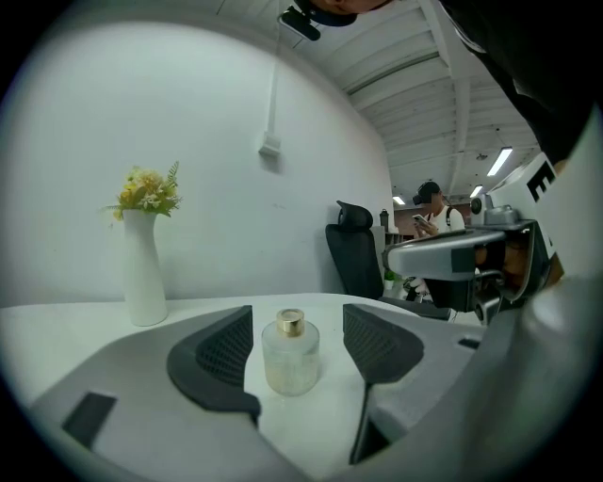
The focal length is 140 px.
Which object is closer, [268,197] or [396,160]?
[268,197]

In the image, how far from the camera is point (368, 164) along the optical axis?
1299 mm

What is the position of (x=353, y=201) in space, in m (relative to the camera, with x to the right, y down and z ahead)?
(0.406, -0.280, 1.025)

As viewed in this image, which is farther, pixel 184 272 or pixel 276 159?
pixel 276 159

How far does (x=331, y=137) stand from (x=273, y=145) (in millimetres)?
572

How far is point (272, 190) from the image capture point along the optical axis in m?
0.573

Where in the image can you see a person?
(429, 212)

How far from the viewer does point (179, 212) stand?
353 millimetres

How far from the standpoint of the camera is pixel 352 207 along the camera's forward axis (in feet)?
2.629

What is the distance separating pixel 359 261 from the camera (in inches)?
30.72

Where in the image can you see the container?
[290, 357]

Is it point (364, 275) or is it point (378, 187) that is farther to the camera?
point (378, 187)

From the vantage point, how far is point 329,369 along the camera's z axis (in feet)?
0.531

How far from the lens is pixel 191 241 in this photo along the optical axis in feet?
1.244

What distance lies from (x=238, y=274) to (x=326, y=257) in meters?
0.486

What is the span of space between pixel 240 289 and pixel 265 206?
33.2 centimetres

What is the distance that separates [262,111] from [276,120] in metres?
0.082

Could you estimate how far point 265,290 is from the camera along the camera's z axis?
54.4cm

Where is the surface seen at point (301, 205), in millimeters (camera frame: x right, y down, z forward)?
(8, -160, 677)
